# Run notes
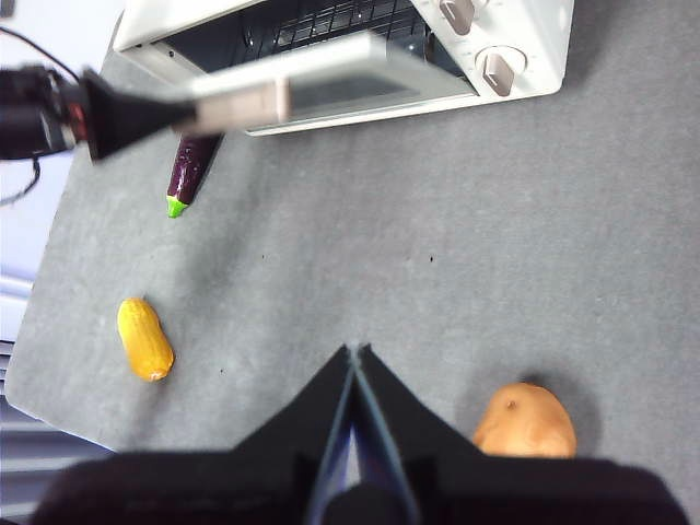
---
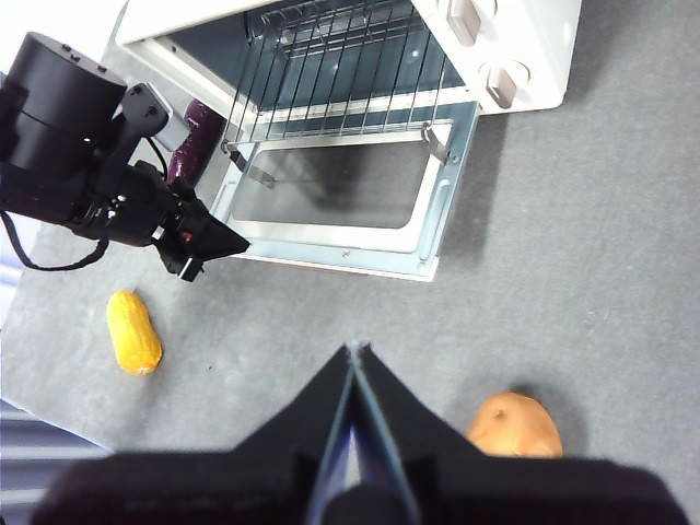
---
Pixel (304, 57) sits 544 millimetres from the camera.
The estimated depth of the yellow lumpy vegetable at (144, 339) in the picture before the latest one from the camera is 603 millimetres.
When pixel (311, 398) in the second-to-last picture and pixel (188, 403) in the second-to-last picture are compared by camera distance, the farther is pixel (188, 403) in the second-to-last picture.
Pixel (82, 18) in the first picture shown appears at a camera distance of 1023 millimetres.
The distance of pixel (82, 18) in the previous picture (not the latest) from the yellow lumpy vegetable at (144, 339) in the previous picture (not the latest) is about 796 millimetres.
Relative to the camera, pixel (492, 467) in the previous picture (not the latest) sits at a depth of 57 millimetres.
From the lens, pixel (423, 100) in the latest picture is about 438 millimetres away.
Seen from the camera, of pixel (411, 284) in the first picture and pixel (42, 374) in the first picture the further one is pixel (42, 374) in the first picture.
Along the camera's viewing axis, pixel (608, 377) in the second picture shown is 346 millimetres out.
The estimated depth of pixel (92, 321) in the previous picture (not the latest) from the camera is 744 millimetres.
